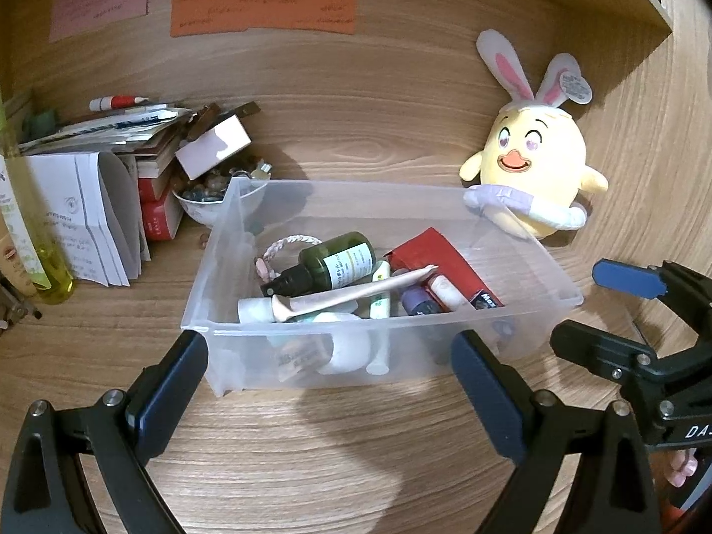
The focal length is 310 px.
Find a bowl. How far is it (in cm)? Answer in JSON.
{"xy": [203, 211], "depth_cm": 28.0}
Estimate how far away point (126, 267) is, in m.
0.235
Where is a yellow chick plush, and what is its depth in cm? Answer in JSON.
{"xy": [531, 166], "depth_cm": 28.8}
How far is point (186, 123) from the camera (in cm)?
27.0
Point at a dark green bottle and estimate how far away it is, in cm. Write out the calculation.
Pixel: (333, 263)
Edge pixels: (261, 291), (373, 249)
Size in the image = √((373 - 261)² + (291 - 249)²) = 120 px
Physical size ≈ 9.3 cm
Depth = focal length · physical size / size in the image = 310 · 9.3 / 120 = 24.0 cm
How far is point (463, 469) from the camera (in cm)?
14.0
